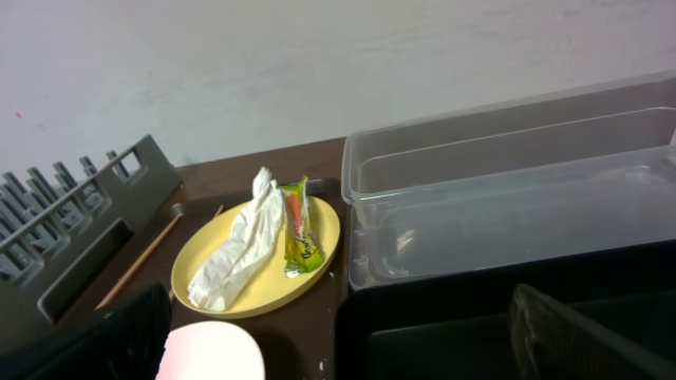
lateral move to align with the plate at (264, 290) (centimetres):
left 7.0
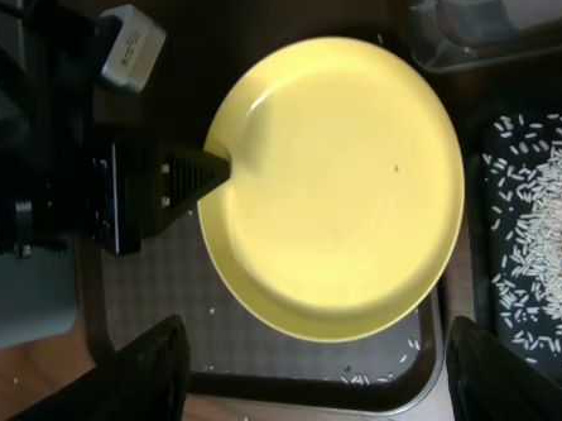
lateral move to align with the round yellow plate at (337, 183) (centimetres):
right 1.5
